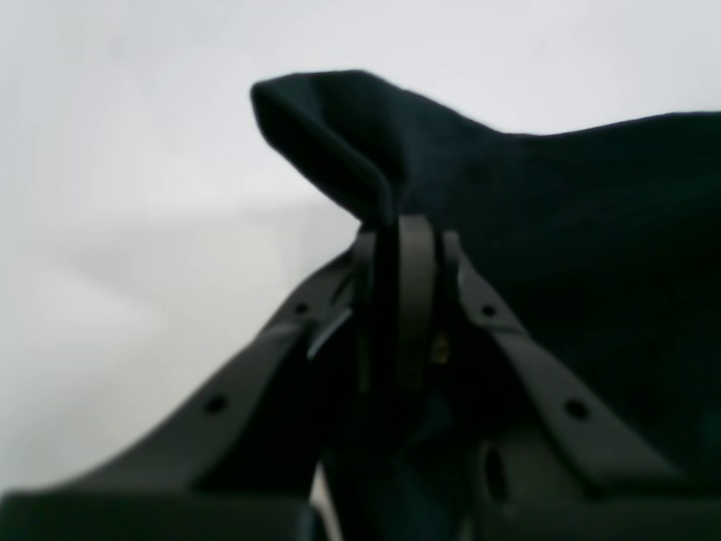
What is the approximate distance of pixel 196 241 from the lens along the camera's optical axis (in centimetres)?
22.4

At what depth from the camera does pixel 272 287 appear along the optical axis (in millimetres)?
203

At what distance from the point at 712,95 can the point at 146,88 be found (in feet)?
1.068

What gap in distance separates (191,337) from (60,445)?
0.243 ft

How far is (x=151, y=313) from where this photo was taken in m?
0.213

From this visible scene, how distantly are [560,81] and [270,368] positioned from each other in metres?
0.219

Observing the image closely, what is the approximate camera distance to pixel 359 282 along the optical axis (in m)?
0.097

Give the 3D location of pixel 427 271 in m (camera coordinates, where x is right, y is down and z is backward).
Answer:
(0.017, 0.000, -0.100)

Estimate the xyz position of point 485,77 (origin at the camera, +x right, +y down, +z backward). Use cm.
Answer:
(6.9, -10.6, -22.1)

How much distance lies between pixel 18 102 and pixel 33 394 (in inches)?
8.11

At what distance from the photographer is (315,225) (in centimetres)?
21.1

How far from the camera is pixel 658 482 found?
47 millimetres

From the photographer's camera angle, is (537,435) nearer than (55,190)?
Yes

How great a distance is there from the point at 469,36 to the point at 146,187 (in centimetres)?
20.6

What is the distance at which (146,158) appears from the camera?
25.3 cm

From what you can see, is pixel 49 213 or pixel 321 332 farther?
pixel 49 213

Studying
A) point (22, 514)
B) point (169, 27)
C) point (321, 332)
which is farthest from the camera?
point (169, 27)

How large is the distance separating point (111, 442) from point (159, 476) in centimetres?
17.2

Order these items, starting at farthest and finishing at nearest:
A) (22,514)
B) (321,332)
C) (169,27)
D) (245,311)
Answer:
1. (169,27)
2. (245,311)
3. (321,332)
4. (22,514)

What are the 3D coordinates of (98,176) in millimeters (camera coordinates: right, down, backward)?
(-154, -56, -255)

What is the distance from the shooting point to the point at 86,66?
0.294 metres

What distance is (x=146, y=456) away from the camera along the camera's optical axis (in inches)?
2.19
